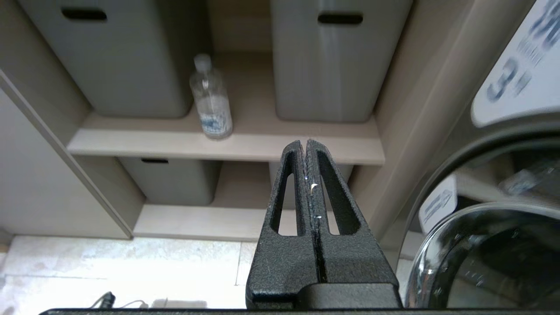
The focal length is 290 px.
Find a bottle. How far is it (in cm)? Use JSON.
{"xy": [207, 81], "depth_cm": 56.8}
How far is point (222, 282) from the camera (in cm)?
89.0
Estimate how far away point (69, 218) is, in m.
0.860
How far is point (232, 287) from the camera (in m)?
0.878
